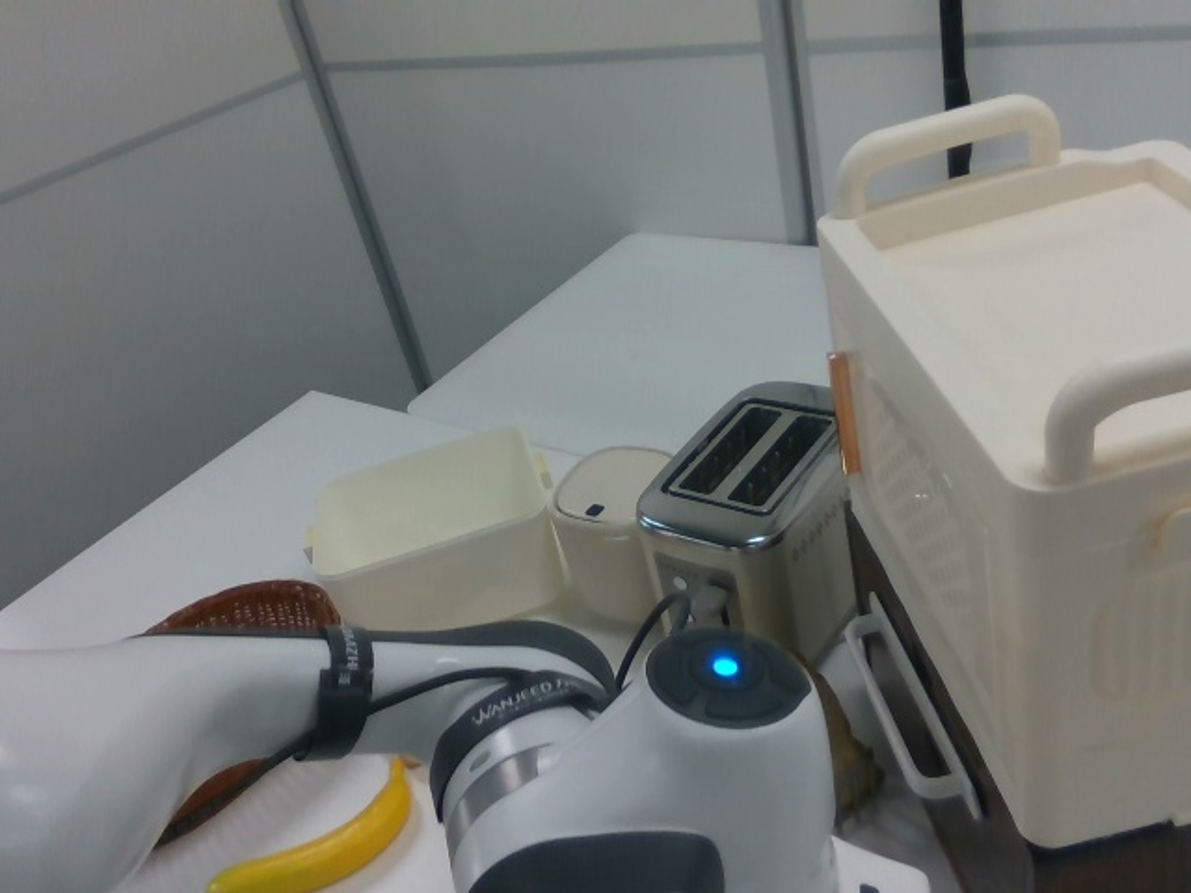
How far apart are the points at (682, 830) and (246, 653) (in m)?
0.205
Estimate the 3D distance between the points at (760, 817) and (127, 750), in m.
0.252
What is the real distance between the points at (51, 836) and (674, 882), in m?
0.237
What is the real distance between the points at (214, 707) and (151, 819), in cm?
5.7
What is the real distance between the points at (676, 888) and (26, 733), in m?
0.255
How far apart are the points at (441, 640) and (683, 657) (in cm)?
13.7
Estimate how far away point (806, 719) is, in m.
0.474
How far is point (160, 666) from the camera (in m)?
0.462
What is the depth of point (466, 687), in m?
0.547
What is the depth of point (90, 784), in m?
0.399
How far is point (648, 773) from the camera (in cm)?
46.7
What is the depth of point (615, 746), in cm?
47.5
